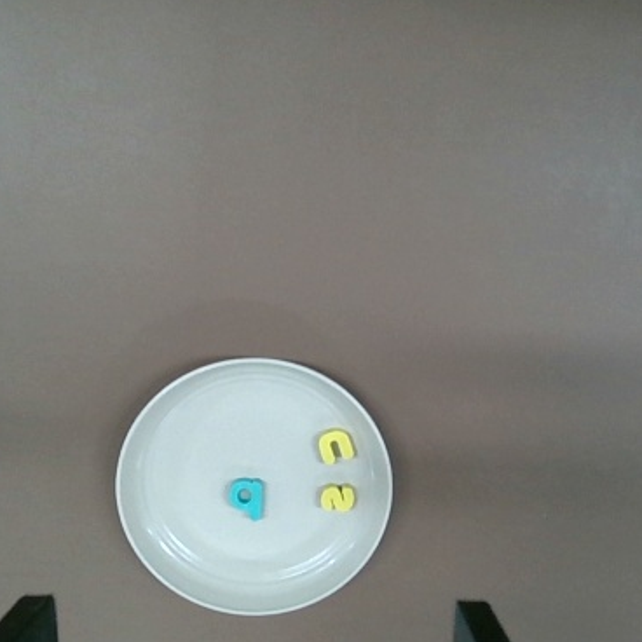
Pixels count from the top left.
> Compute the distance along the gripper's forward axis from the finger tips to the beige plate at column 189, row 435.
The beige plate at column 189, row 435 is 332 mm ahead.
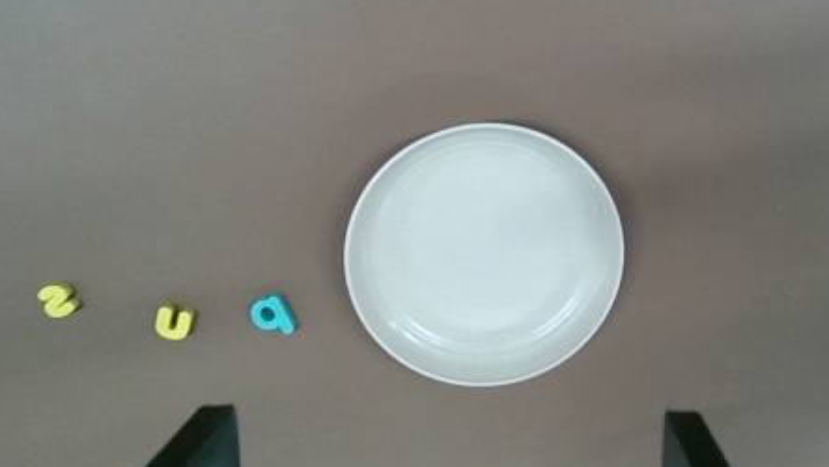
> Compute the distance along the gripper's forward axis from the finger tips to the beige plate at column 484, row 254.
The beige plate at column 484, row 254 is 368 mm ahead.
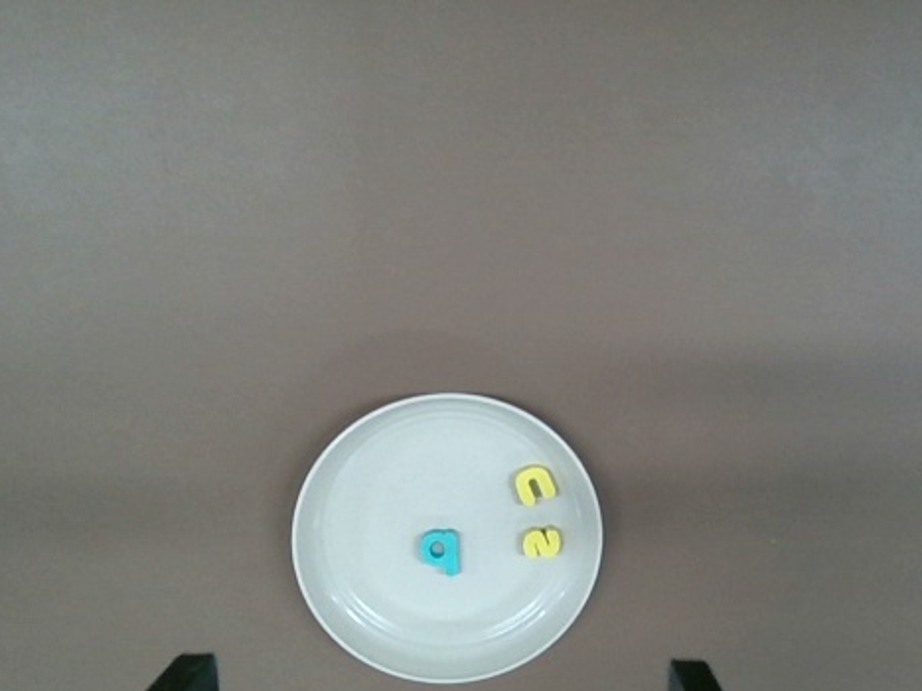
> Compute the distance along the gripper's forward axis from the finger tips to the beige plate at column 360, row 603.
The beige plate at column 360, row 603 is 338 mm ahead.
